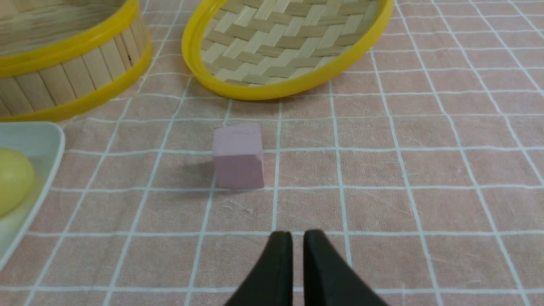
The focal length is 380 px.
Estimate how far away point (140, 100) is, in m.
0.374
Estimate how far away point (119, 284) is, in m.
0.236
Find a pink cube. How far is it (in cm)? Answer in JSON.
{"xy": [239, 162], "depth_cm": 26.7}
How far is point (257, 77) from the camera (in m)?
0.381
